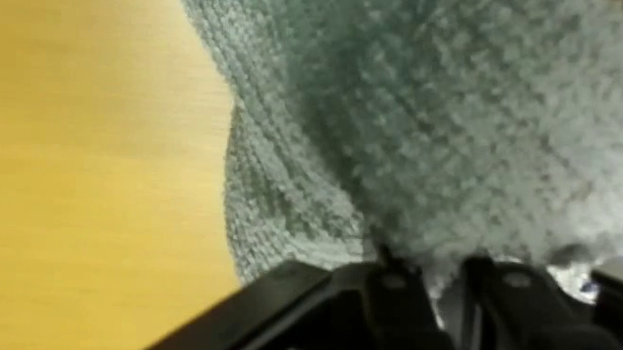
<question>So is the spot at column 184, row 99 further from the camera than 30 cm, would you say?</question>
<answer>Yes</answer>
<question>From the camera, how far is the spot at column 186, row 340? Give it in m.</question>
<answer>The camera is 0.107 m from the spot at column 186, row 340.</answer>
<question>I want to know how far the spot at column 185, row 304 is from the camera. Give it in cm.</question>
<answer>About 67.2 cm.</answer>
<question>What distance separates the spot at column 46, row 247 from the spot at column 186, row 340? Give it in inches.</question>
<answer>That's roughly 22.9 in.</answer>
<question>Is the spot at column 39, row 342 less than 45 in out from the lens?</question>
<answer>Yes</answer>
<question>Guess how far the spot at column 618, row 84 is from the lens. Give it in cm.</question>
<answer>Estimated at 13.9 cm.</answer>
